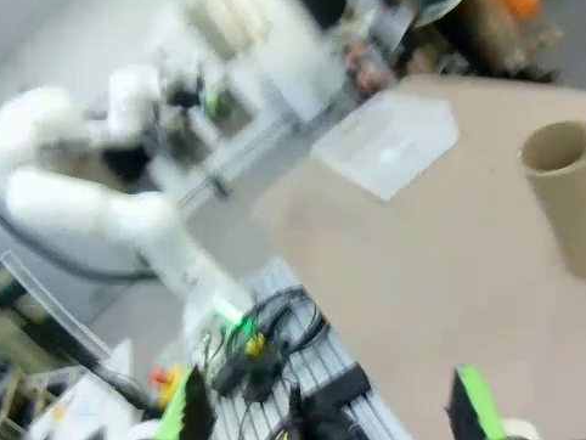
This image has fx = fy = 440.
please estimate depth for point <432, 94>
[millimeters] 1000
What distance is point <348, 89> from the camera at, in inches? 173.8
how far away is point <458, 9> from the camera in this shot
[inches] 74.8
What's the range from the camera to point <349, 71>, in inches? 143.1
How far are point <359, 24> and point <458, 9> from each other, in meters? 1.228
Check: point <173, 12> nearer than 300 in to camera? yep
